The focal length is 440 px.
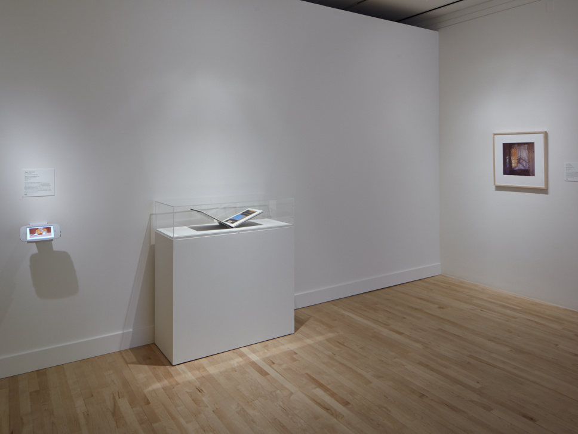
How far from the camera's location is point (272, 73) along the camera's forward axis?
13.3ft

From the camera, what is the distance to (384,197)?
16.3 ft

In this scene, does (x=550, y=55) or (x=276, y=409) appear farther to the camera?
(x=550, y=55)

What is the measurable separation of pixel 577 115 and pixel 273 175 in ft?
9.49

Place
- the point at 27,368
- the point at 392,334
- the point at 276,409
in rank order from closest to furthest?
the point at 276,409, the point at 27,368, the point at 392,334

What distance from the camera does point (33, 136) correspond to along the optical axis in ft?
10.1

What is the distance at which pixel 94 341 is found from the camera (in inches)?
131

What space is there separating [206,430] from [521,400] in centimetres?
190

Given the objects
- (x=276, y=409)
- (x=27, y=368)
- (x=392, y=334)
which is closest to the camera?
(x=276, y=409)

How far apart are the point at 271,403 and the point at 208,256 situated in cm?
114

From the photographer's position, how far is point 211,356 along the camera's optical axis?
10.9 feet

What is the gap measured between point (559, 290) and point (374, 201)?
2.01 m

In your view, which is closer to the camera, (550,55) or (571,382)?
(571,382)

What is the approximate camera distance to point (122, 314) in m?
3.47

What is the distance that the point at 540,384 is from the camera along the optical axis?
2.87 metres

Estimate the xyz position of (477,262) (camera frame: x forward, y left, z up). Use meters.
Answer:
(5.08, -2.18, -0.52)

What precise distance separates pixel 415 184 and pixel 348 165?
3.49 ft

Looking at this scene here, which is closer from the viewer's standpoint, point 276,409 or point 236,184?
point 276,409

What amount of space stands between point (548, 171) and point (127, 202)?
397 cm

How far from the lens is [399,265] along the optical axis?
16.9ft

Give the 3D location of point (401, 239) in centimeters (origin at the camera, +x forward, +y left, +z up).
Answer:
(515, -132, -26)

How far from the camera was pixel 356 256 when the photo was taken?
4.79 m

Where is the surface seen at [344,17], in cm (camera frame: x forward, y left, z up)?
(447, -56, 203)
